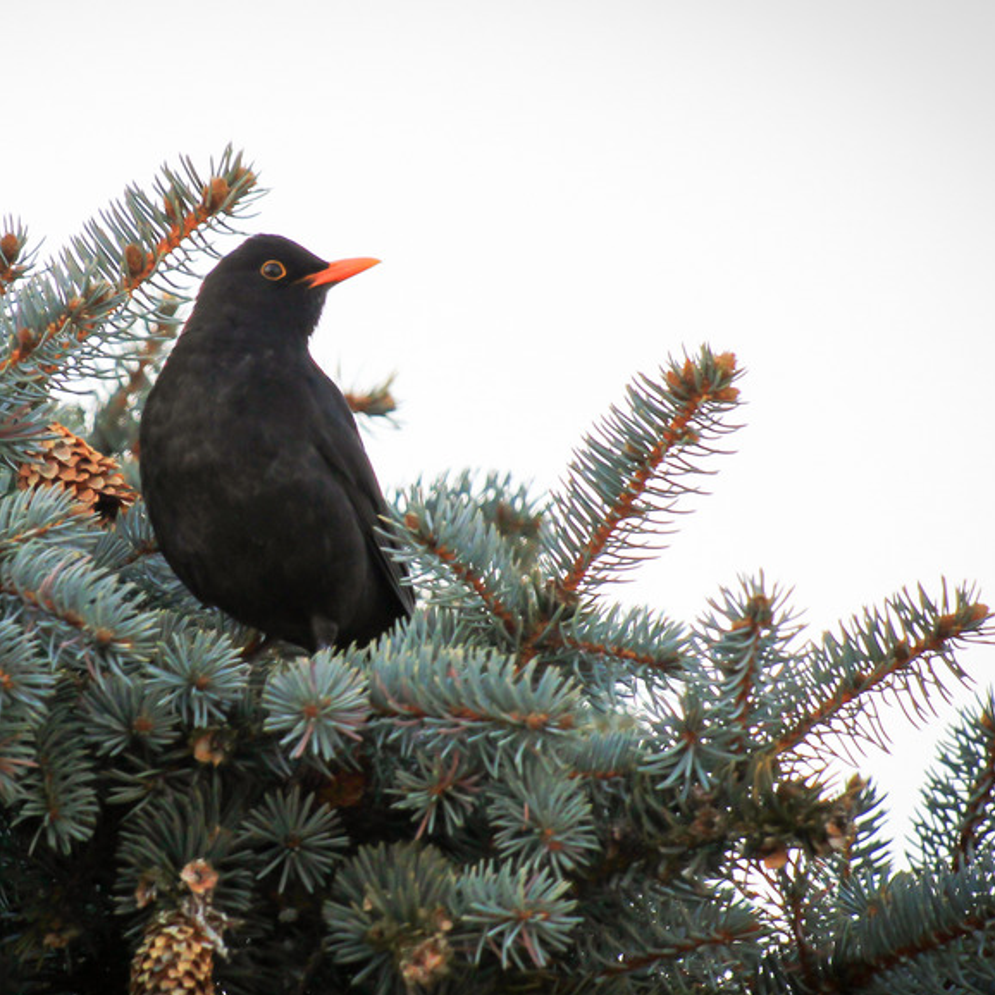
the black bird, width
A) 99 mm B) 54 mm C) 179 mm
A)
distance camera the pine cone at (80, 474)
A) 1319 mm B) 702 mm
B)
Could you estimate how far the black bird is from the camera?
A) 1156 mm B) 1693 mm C) 539 mm D) 789 mm
D)
